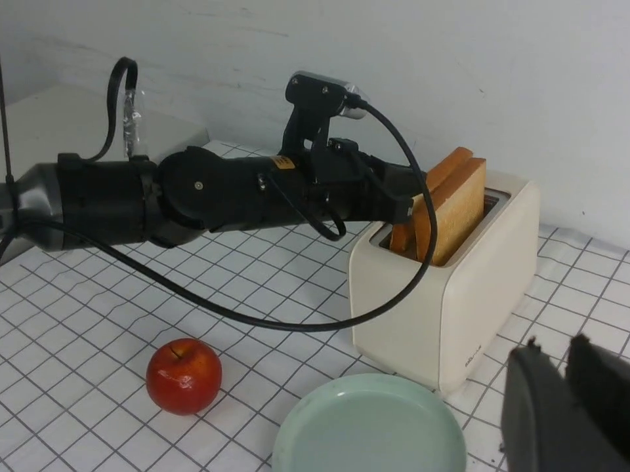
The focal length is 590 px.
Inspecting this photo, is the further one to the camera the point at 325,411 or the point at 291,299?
the point at 291,299

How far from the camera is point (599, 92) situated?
701 mm

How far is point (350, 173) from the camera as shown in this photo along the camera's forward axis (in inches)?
19.52

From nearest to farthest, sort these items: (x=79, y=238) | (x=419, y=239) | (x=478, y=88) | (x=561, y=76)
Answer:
(x=79, y=238)
(x=419, y=239)
(x=561, y=76)
(x=478, y=88)

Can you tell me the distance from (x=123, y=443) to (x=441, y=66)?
0.620 m

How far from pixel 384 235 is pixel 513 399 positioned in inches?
19.89

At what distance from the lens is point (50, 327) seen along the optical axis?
84.3 centimetres

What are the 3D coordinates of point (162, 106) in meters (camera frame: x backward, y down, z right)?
(-1.300, -0.281, -0.330)

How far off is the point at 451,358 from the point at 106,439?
39.0 cm

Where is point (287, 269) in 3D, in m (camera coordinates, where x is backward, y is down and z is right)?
(-0.877, 0.049, -0.040)

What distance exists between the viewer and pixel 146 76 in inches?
49.92

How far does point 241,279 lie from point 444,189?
1.318 ft

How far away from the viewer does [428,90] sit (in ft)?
2.795

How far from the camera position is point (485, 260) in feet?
1.867

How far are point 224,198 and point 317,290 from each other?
1.308ft

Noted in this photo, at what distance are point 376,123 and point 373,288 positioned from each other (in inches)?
17.07

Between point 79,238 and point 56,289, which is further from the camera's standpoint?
point 56,289

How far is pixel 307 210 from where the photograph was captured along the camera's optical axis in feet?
1.566

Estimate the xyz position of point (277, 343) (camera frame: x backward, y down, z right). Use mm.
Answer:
(-753, 136, -47)

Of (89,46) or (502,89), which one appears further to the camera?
(89,46)

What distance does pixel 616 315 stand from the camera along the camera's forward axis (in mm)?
692

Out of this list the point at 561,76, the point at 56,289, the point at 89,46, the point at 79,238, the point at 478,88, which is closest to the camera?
the point at 79,238

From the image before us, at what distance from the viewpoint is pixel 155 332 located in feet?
2.632
